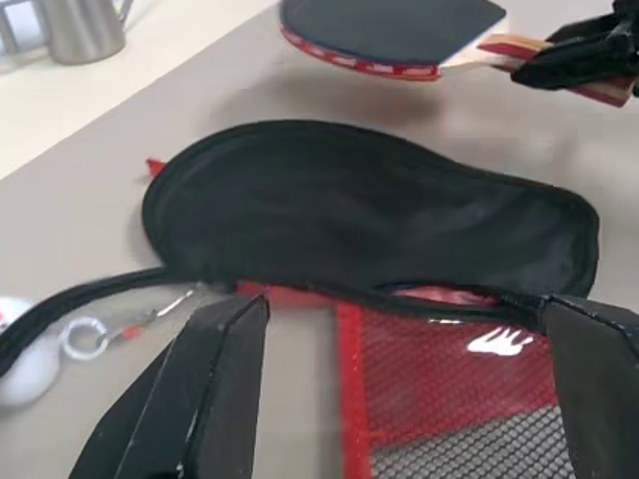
Q1. At what distance from the camera does the spot at pixel (157, 215) appear? Measure in centimeters.
A1. Roughly 37.7 centimeters

Q2. Depth estimate for the spot at pixel (339, 201), please. Measure in centimeters.
A2. Roughly 37.7 centimeters

Q3. Estimate depth: the spot at pixel (540, 234). Measure in centimeters.
A3. Roughly 33.0 centimeters

Q4. Length of the straight line joining the spot at pixel (391, 114) and the spot at pixel (157, 215)? Measure in centimeters.
A4. Roughly 19.8 centimeters

Q5. In terms of depth, which comes first from the camera: the spot at pixel (78, 155) or the spot at pixel (497, 329)?
A5. The spot at pixel (497, 329)

